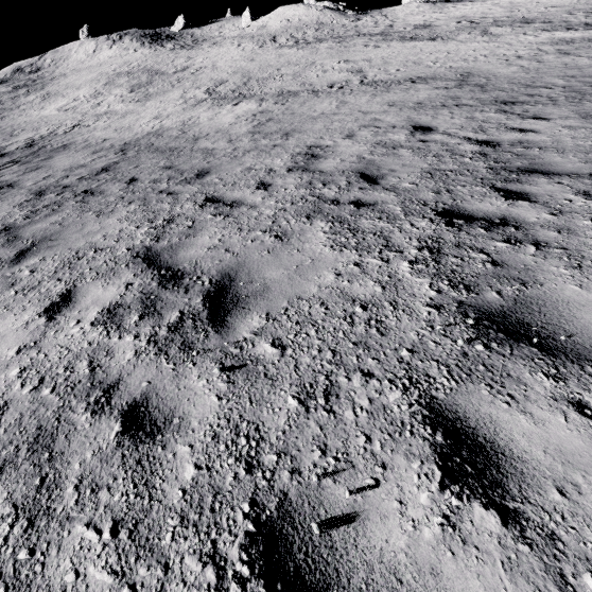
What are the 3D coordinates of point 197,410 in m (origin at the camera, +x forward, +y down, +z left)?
(2.27, 0.77, 0.66)

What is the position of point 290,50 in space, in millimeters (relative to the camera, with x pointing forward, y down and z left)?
(31483, -22706, 561)

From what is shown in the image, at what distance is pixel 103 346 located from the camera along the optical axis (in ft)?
9.84

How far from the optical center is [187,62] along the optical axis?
38793mm

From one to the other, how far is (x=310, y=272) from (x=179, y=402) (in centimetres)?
188

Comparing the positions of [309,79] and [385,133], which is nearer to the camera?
[385,133]

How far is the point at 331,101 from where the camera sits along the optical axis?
1472 centimetres

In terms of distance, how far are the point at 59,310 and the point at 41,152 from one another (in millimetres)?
16321

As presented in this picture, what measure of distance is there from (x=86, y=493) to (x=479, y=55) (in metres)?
23.4

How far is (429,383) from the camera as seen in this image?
2.22m

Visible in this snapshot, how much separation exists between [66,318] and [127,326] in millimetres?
837

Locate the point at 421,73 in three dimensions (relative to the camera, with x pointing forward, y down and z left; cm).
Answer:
(1662, -1075, -607)

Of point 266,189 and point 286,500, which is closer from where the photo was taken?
point 286,500

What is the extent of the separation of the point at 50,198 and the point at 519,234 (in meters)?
9.56

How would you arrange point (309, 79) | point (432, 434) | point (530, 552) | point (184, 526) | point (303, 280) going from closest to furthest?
point (530, 552) → point (184, 526) → point (432, 434) → point (303, 280) → point (309, 79)

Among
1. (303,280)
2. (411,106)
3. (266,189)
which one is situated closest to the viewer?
(303,280)

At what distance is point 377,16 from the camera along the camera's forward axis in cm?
4163

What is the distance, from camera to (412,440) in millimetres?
1913

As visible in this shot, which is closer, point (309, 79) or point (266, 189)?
point (266, 189)

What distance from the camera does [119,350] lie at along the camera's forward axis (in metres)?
2.92

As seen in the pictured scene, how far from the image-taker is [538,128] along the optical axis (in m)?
7.41

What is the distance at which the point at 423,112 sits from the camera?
10.4m

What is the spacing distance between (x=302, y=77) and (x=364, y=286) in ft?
74.4
